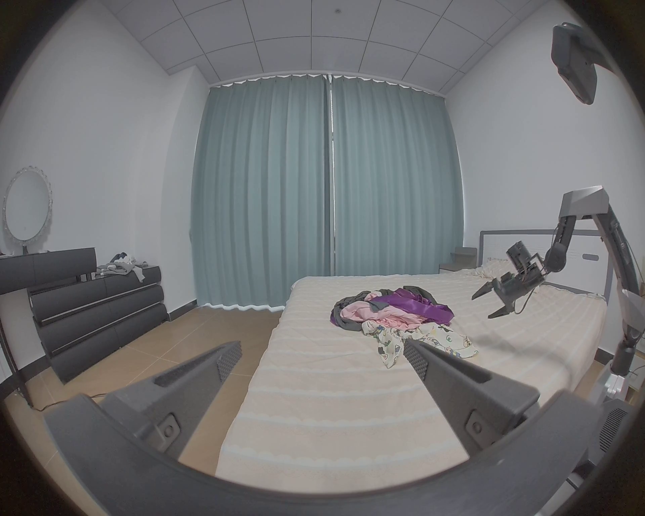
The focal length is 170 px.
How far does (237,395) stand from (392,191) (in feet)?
7.026

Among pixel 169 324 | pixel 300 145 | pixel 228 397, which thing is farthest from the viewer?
pixel 300 145

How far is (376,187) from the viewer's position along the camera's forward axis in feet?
5.644

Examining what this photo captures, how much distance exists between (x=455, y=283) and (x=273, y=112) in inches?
97.41

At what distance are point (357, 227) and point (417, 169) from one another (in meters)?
1.022

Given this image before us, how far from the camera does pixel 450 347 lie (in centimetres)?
39.6

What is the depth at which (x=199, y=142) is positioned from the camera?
1.581 m

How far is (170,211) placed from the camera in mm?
1371

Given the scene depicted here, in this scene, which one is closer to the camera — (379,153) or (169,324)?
(169,324)

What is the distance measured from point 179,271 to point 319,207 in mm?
1639

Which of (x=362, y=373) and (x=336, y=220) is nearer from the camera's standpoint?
(x=362, y=373)

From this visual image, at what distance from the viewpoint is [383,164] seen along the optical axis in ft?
5.557

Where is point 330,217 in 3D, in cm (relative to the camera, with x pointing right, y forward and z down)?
(8.9, 171.1, -40.3)

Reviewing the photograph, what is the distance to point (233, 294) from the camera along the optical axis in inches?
71.42

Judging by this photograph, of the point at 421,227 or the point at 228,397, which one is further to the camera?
the point at 421,227

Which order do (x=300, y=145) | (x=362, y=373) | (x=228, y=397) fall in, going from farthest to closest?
1. (x=300, y=145)
2. (x=228, y=397)
3. (x=362, y=373)

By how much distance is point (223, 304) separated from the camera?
1.819 m

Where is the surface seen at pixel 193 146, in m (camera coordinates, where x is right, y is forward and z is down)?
(-1.511, 1.529, -1.308)

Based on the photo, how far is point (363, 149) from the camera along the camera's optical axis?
1.669m

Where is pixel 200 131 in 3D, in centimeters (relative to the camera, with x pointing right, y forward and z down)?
(-149.9, 156.7, -156.0)

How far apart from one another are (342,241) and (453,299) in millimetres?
1159

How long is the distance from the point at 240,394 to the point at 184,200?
193.1 centimetres

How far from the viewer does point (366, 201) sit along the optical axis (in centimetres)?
173.2
